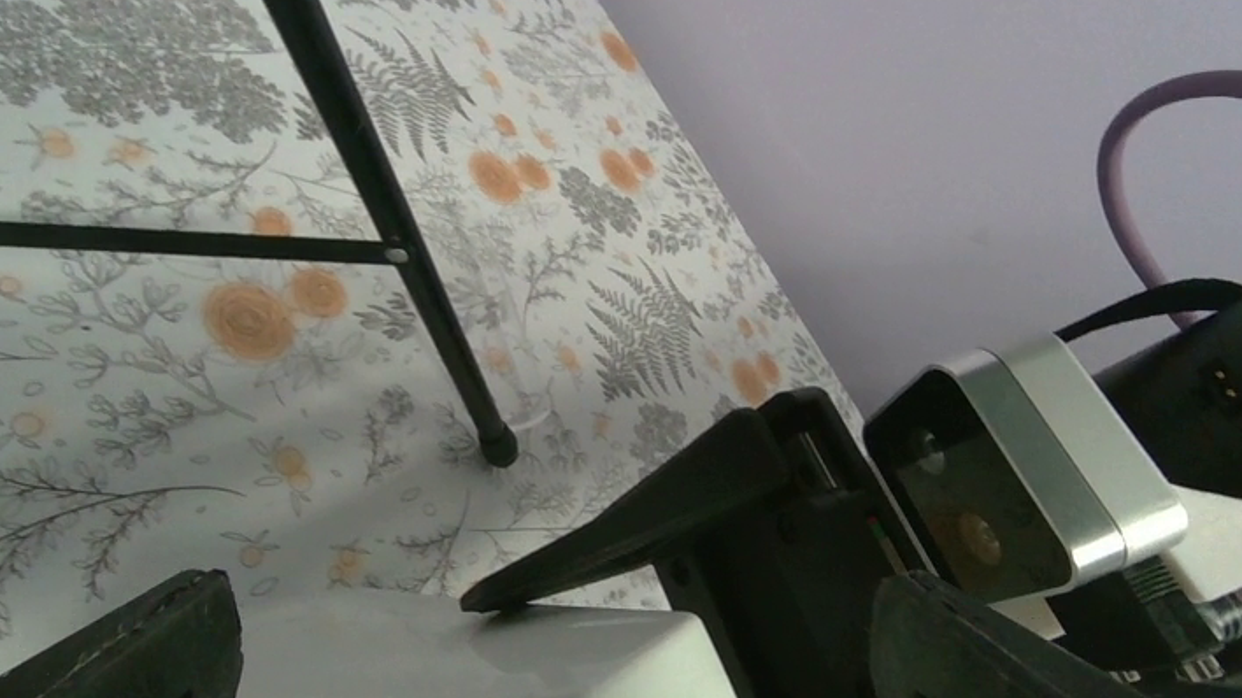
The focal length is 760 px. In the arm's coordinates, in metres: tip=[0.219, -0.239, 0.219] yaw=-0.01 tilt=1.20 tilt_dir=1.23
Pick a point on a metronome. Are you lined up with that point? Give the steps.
Metronome: at (500, 681)
Where the gripper would land, going straight down: (362, 685)
Error right in the image ≈ 0.014 m
Error up in the image ≈ 0.000 m
Image right, in the arm's axes = (cos(yaw), sin(yaw)) = (cos(-0.01), sin(-0.01)) = (1.000, -0.010)
Image up, in the arm's axes = (-sin(yaw), cos(yaw)) = (0.010, 1.000)
Move = error right · image right + error up · image up = 0.014 · (1.000, -0.010) + 0.000 · (0.010, 1.000) = (0.014, 0.000) m
Goal = tip + move = (0.219, -0.239) + (0.014, 0.000) = (0.233, -0.239) m
Distance to move = √(0.014² + 0.000²) = 0.014 m
Lined up (within 0.02 m)? 0.014 < 0.02, so yes
